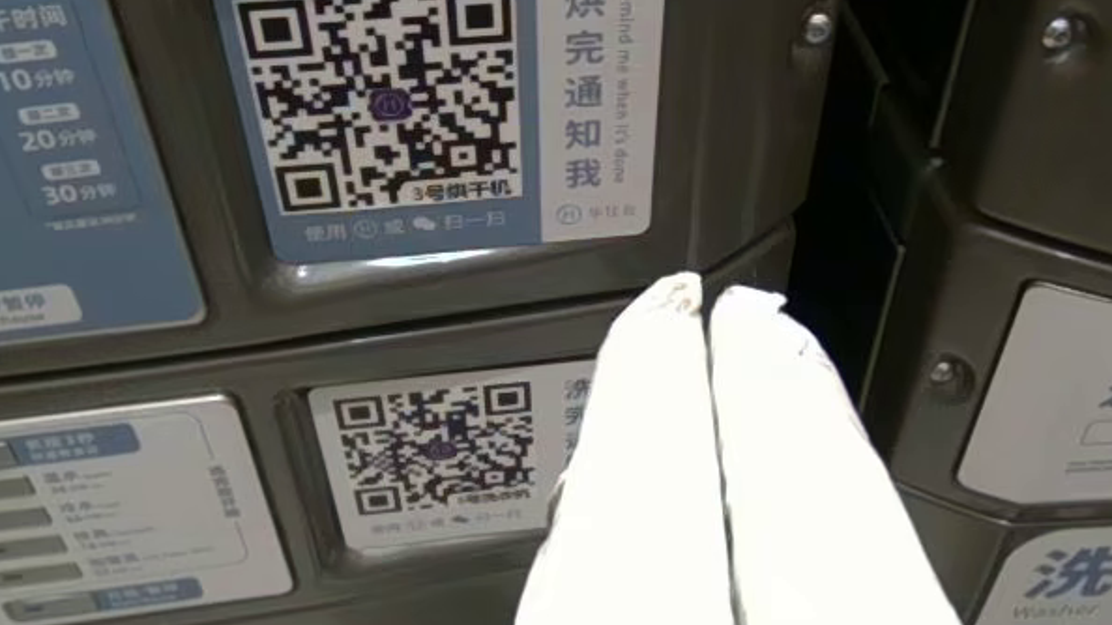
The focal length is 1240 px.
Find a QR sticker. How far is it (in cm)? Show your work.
Position in the image: (388, 70)
Opposite edges: (254, 107), (519, 88)
Size in pixels = sqrt((519 - 254)**2 + (107 - 88)**2) = 266 px
Actual size ~ 6.2 cm
Distance from the camera = focal length * actual size / size in pixels = 1240 * 6.2 / 266 = 28.9 cm
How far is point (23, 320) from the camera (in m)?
0.32
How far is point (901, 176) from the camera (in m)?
0.40
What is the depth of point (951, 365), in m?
0.43
